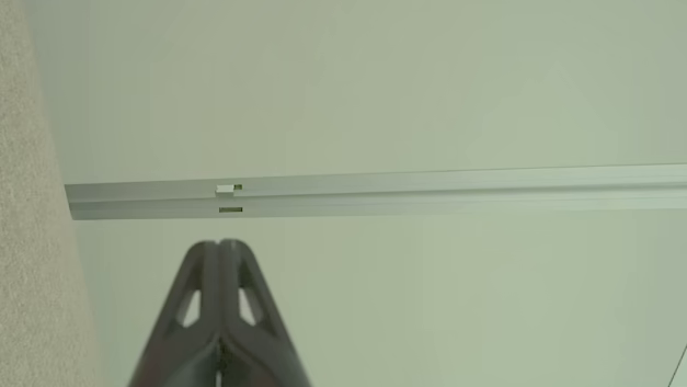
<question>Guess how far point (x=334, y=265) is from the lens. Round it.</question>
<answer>Roughly 83 centimeters</answer>
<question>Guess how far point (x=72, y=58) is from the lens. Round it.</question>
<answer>Roughly 63 centimeters</answer>
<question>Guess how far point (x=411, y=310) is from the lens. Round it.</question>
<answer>Roughly 89 centimeters</answer>
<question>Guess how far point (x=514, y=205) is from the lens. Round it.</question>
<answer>Roughly 82 centimeters</answer>
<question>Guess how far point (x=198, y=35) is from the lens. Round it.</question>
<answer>Roughly 65 centimeters</answer>
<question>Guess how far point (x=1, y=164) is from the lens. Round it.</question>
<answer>Roughly 27 centimeters</answer>
